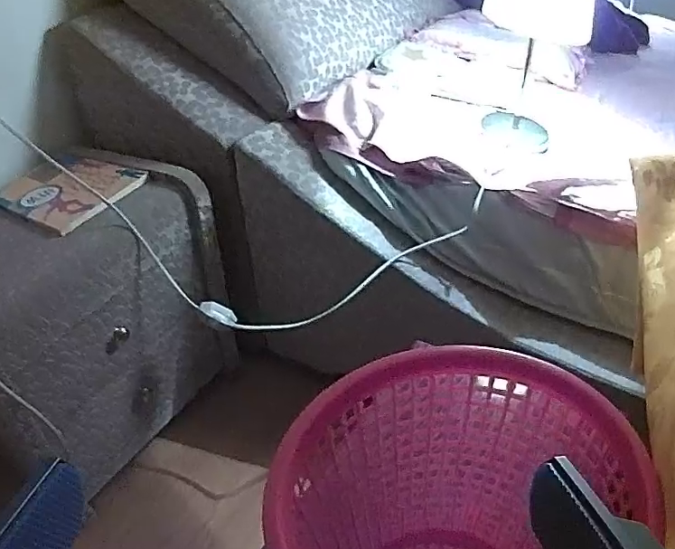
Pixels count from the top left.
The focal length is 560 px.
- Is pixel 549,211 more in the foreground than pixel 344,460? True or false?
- false
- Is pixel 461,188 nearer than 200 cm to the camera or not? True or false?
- true
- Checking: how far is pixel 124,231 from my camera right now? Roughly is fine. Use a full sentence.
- The camera sees pixel 124,231 at a depth of 75 cm.
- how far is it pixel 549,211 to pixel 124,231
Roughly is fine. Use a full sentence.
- Pixel 124,231 lies at a distance from pixel 549,211 of about 59 cm.
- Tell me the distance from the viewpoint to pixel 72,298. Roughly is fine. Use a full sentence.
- The camera sees pixel 72,298 at a depth of 69 cm.
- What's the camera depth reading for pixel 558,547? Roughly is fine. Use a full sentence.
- Pixel 558,547 lies at roughly 9 cm from the camera.
